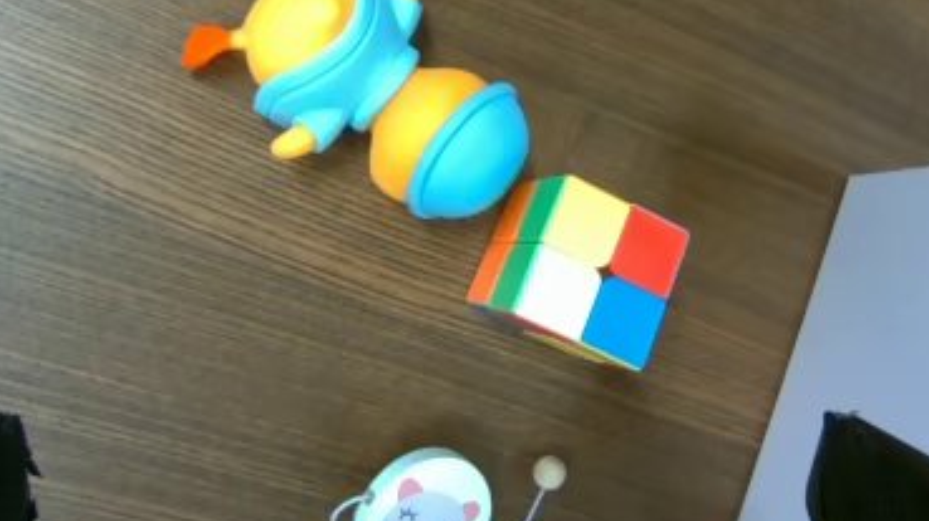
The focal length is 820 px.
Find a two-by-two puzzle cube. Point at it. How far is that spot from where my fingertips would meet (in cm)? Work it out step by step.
Where the fingertips would meet: pixel (416, 454), depth ≈ 9.5 cm
Two-by-two puzzle cube: pixel (582, 260), depth ≈ 26.5 cm
Forward = object depth − fingertip depth = 26.5 − 9.5 = 17.0 cm
Right of the fingertips ≈ 5.2 cm
Down from the fingertips ≈ -0.3 cm
Distance = √(forward² + right² + down²) = √(17.0² + 5.2² + (-0.3)²) = 17.8 cm
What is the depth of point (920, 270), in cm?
29.2
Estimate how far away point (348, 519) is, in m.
0.286
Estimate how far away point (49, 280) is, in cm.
27.0
